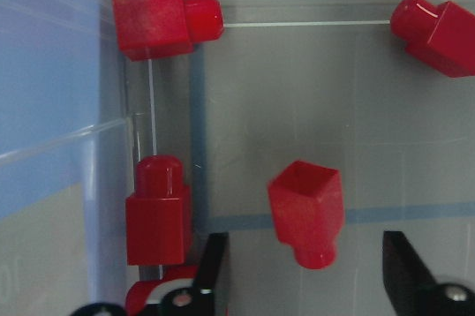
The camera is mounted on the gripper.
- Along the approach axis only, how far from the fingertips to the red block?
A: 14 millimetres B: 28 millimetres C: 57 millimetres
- C
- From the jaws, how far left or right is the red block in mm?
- Right by 4 millimetres
